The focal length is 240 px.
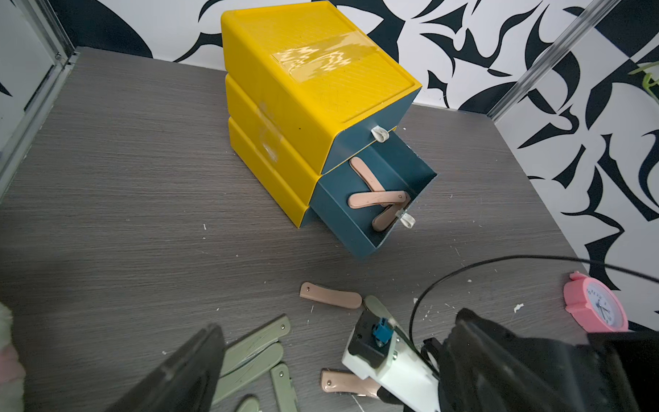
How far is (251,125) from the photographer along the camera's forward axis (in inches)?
14.20

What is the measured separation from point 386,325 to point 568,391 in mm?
125

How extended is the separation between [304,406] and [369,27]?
0.70 m

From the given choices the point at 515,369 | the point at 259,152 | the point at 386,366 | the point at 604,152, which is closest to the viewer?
the point at 515,369

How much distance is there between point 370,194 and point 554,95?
2.440ft

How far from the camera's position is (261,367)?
31.5 cm

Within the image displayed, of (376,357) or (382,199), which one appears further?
(382,199)

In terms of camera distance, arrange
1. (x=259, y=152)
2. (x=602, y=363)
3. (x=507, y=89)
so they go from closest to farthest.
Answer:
(x=602, y=363) < (x=259, y=152) < (x=507, y=89)

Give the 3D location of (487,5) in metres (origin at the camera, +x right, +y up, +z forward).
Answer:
(0.387, 0.460, 0.578)

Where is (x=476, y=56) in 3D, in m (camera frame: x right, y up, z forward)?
(0.423, 0.403, 0.683)

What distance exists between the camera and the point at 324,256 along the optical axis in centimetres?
42.0

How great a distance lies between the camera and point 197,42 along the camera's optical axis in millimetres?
539

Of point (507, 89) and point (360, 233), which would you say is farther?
point (507, 89)

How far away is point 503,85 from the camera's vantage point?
30.82 inches

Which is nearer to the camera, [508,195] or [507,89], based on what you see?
[508,195]

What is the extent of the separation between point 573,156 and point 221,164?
909 millimetres

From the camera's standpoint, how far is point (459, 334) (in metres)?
0.09

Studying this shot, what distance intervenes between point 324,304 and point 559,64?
0.92 meters

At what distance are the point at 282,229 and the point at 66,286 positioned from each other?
276 mm

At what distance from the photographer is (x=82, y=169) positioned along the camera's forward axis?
38.0 cm

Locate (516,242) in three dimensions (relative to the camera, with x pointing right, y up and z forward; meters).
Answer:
(0.445, -0.081, 0.572)

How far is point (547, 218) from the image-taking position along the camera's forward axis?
0.65m

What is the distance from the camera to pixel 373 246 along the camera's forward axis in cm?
30.5
